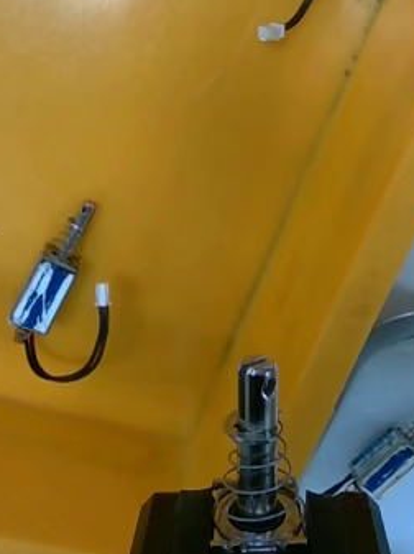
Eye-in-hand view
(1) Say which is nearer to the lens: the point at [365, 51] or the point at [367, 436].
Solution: The point at [365, 51]
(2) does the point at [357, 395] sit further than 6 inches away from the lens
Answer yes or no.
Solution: Yes
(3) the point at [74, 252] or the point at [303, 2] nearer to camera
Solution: The point at [303, 2]
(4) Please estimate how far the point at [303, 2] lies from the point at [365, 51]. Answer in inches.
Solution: 1.2 inches
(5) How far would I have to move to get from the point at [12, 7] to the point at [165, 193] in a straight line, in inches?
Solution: 3.3 inches
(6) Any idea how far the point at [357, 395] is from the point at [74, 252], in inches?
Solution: 5.4 inches
